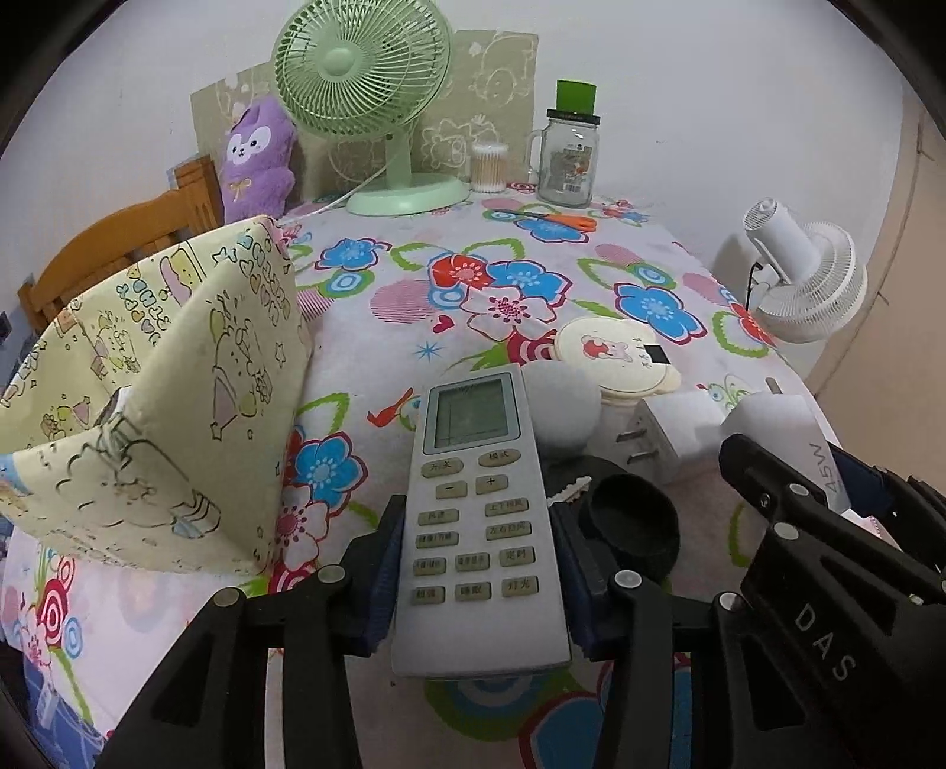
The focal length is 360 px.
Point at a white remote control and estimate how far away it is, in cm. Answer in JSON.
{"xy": [478, 588], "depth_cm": 8.3}
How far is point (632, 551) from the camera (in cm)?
13.1
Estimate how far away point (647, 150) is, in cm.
46.2
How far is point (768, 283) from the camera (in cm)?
48.5
